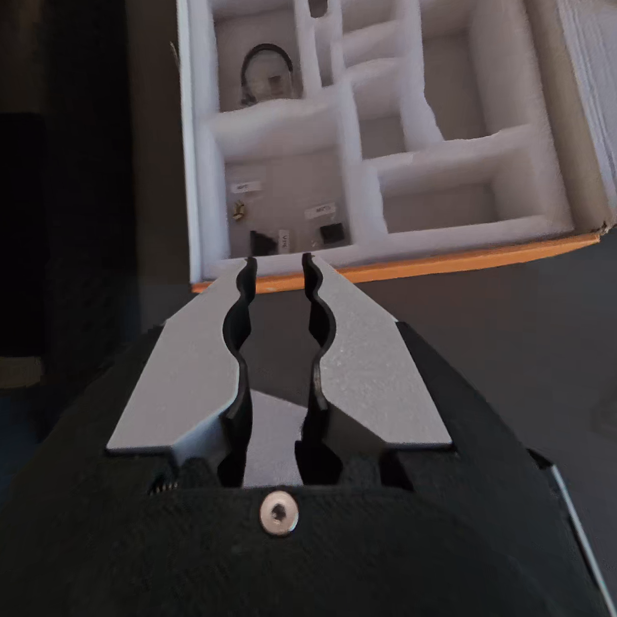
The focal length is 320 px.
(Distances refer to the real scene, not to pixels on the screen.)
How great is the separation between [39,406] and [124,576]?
38.6 centimetres

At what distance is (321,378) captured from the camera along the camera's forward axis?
0.261 feet

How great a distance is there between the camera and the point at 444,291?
315mm

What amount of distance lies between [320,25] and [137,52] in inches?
9.24

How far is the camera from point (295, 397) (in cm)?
31.5

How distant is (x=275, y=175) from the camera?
0.323 meters

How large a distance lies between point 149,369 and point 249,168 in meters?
0.295

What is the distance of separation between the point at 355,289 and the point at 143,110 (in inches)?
14.93

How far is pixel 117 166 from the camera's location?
32.6 cm

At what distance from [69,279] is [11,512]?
0.336 m

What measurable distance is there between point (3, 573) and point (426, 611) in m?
0.059

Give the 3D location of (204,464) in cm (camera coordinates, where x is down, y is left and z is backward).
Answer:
(2.9, 2.0, -6.1)

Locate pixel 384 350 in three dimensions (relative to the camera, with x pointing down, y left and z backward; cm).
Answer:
(1.1, -2.0, -8.8)

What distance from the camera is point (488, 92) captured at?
27.7cm

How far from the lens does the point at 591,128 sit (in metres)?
0.231

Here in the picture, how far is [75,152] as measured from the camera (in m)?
0.326

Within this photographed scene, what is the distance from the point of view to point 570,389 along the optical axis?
30.3 cm

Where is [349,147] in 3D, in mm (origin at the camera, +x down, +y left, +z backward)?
(-131, -32, -257)
